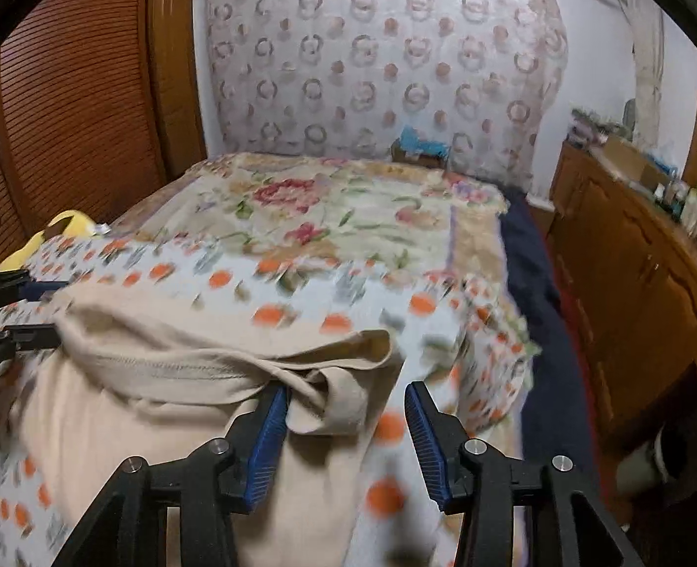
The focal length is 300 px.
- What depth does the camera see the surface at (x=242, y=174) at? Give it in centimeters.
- 119.0 centimeters
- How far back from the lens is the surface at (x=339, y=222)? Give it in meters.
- 0.887 meters
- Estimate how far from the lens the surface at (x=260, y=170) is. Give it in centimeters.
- 122.4 centimeters
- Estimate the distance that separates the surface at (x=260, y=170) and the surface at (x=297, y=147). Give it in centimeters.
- 80.3 centimeters
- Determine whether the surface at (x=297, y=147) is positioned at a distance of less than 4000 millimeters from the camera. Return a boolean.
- true
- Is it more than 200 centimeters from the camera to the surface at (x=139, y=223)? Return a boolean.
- false
